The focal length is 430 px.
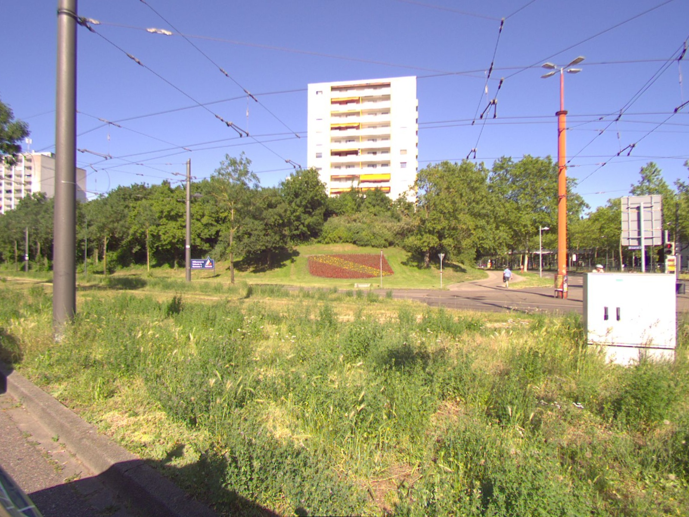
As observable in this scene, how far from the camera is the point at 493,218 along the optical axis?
71.0 metres

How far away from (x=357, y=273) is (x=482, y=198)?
44.7 metres

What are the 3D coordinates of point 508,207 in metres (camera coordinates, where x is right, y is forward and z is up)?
(26.90, 71.27, 8.13)

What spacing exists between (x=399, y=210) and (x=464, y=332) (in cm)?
5223

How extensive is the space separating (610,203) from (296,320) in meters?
74.2

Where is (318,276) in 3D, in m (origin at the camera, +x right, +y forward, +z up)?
(-2.65, 43.33, -1.77)

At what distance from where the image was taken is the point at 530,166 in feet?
234

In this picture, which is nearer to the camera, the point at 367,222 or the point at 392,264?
the point at 392,264

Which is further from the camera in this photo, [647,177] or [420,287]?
[647,177]

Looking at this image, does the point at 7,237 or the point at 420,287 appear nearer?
the point at 420,287

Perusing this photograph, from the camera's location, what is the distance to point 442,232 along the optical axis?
46.5 meters

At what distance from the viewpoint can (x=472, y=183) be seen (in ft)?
248

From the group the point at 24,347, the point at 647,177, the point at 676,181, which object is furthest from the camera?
the point at 647,177

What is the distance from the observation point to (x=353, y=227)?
2122 inches

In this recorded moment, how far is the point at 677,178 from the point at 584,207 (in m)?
24.1

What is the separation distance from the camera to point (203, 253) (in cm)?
5531

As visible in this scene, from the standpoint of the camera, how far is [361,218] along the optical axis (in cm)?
5661

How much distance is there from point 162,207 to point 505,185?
53.3 m

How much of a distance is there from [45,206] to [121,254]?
69.2 feet

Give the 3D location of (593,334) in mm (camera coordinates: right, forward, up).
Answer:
(3815, 6708, -1126)

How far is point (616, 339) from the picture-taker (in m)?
6.67

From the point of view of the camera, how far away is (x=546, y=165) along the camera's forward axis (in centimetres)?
6980

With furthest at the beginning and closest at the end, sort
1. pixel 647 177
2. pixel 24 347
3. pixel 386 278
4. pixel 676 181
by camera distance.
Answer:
1. pixel 647 177
2. pixel 676 181
3. pixel 386 278
4. pixel 24 347
